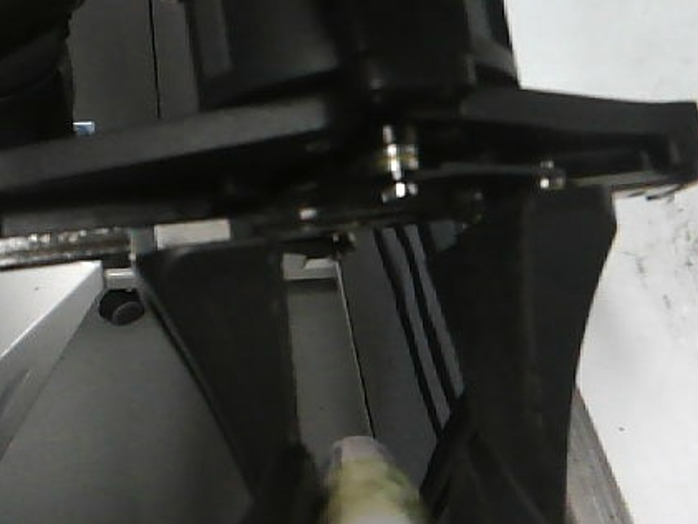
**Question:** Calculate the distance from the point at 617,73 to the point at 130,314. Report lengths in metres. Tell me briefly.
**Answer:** 1.069 m

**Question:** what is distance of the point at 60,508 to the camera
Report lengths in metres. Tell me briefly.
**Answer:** Maybe 1.112 m.

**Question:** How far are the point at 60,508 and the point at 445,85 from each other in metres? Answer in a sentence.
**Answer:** The distance is about 1.119 m.

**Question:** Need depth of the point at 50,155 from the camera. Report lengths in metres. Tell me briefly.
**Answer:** About 0.136 m from the camera.

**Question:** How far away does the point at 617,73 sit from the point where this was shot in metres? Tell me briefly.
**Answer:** Roughly 0.338 m.

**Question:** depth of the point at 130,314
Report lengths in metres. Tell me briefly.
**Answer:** 1.291 m or so.

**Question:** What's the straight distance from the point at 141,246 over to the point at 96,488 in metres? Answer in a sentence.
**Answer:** They're about 1.087 m apart.

